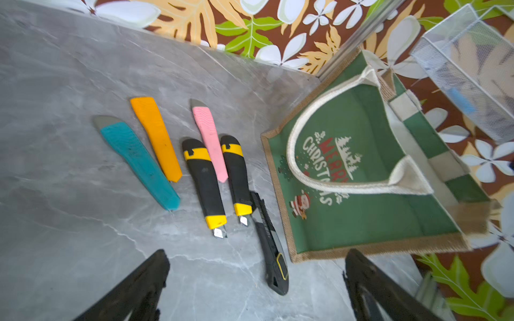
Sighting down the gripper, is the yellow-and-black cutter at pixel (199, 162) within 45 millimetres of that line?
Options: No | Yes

No

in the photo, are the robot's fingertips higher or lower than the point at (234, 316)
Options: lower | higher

higher

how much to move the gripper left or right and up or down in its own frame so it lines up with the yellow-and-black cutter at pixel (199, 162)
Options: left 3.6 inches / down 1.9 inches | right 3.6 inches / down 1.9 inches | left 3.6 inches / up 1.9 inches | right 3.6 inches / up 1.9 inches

left 3.6 inches / down 1.9 inches

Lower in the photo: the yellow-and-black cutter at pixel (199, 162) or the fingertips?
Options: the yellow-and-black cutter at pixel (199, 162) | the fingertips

the fingertips

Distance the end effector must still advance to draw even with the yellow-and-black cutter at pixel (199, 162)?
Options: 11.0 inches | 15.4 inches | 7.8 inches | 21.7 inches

7.8 inches

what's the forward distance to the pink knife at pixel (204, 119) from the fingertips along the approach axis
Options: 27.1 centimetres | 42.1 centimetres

27.1 centimetres

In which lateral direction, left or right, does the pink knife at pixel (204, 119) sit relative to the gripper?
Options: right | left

left

